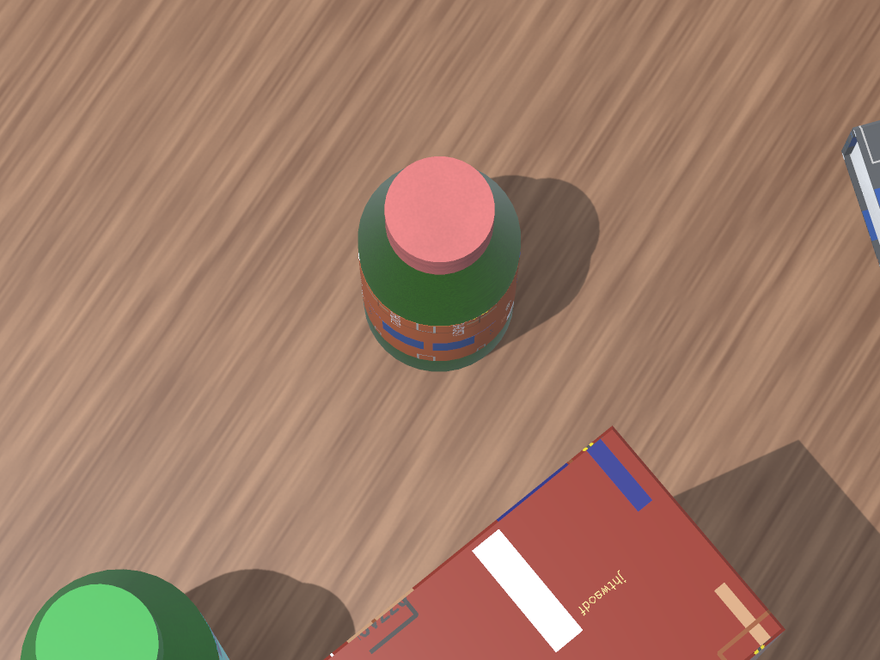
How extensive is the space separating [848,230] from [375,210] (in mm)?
164

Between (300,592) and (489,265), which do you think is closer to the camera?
(489,265)

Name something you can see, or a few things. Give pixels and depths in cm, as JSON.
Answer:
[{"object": "bottle", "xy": [438, 264], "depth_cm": 73.9}]

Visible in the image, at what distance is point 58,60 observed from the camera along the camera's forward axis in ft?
2.803

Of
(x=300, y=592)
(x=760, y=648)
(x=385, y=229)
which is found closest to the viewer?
(x=760, y=648)

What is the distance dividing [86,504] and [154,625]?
6.35 inches

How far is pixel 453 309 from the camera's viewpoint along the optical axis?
762mm

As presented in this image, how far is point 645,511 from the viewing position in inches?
25.42

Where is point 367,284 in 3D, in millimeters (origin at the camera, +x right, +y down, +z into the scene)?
(-21, -13, 778)

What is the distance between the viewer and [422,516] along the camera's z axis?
821 millimetres

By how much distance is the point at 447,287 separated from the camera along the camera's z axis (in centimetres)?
75.5

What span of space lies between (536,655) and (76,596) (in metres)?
0.116

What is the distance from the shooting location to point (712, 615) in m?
0.640

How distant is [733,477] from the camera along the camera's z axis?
0.824 m

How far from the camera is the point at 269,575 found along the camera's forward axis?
2.678 ft

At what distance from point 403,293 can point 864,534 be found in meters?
0.166

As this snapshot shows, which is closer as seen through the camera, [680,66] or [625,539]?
[625,539]

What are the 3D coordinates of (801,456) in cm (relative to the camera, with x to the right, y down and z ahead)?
(10.9, 3.8, 82.5)
